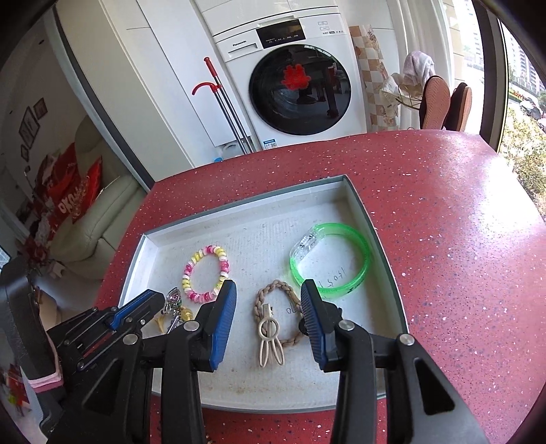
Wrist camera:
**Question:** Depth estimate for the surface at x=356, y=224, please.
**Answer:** 0.203 meters, roughly.

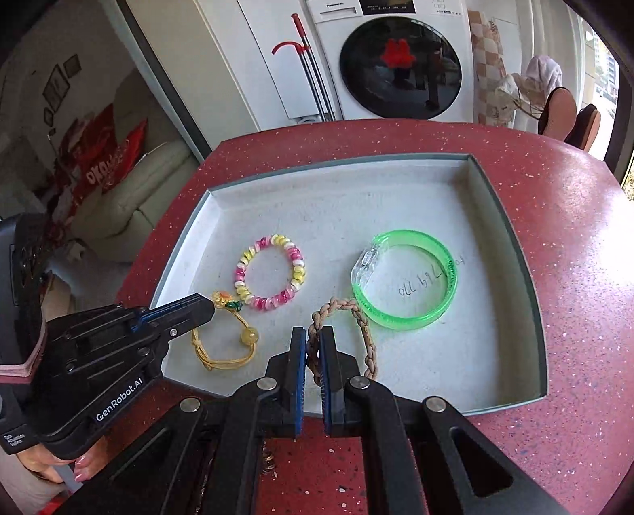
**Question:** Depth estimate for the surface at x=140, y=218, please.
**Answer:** 0.787 meters, roughly.

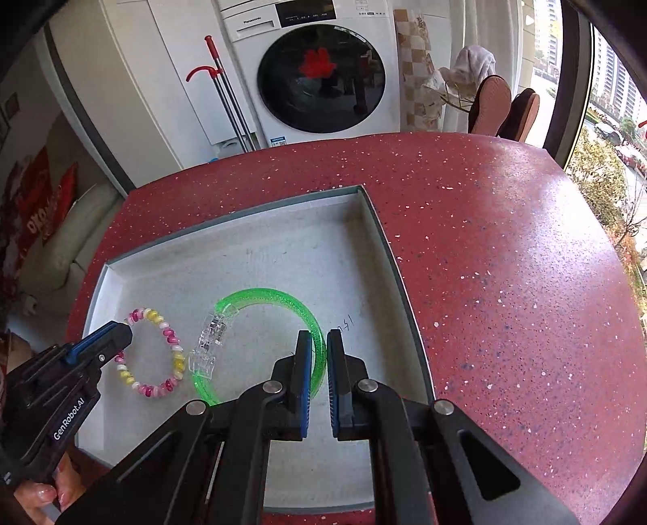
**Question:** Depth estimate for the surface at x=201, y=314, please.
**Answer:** 0.186 meters, roughly.

